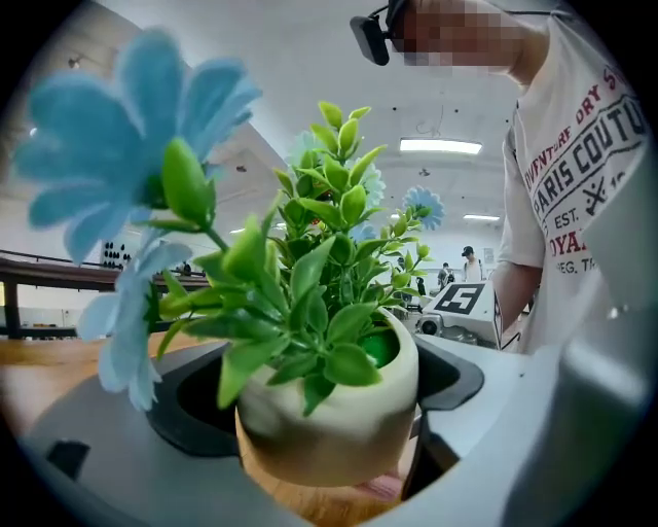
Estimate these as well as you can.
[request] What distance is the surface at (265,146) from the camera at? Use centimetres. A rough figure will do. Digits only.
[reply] 107
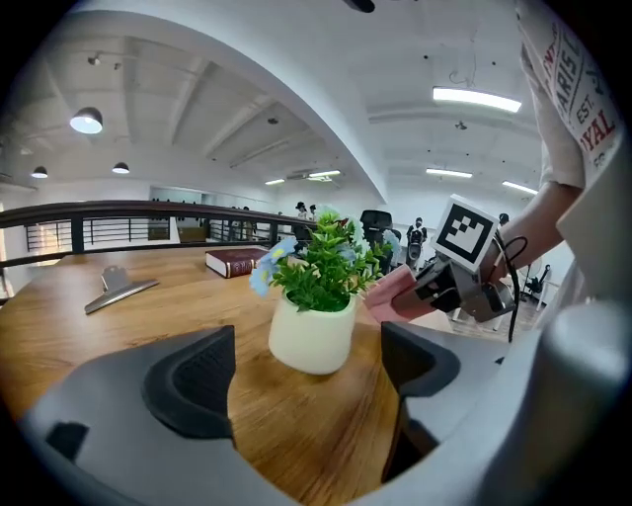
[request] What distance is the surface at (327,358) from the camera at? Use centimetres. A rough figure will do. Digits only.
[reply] 13
